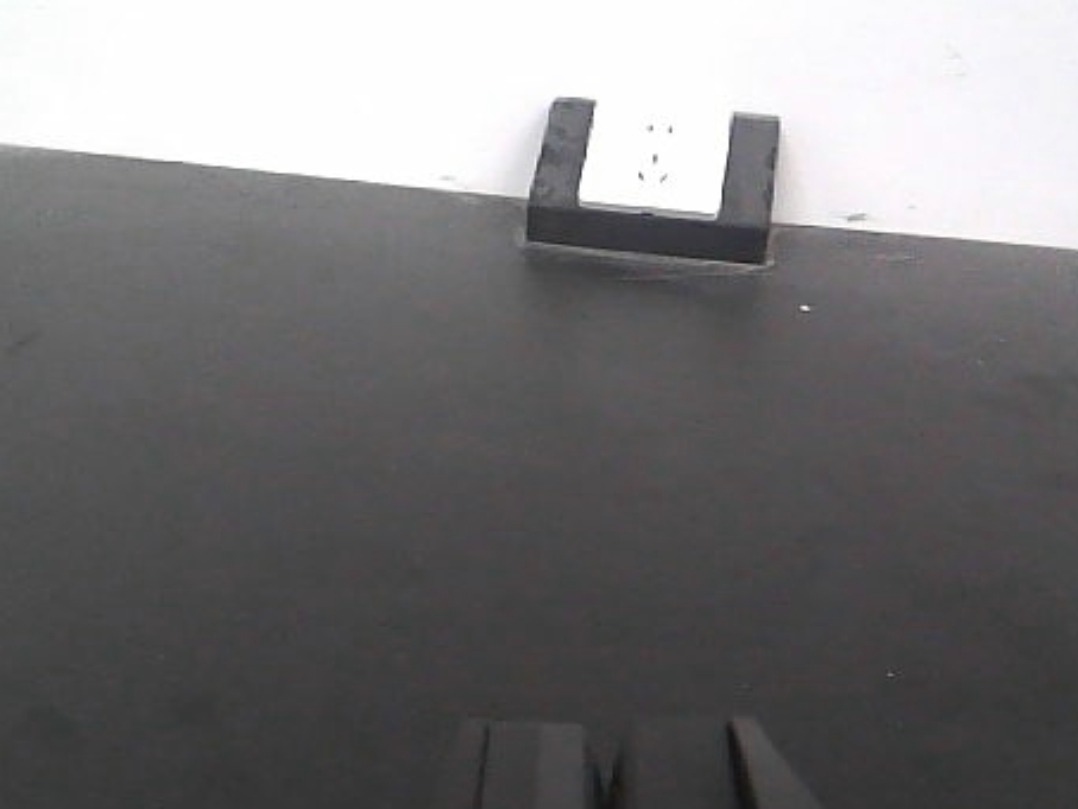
Question: How wide is the white wall socket at (656,157) from the gripper's point of view?
Answer: 0.084 metres.

Question: Depth estimate for the white wall socket at (656,157), please.
Answer: 0.713 metres.

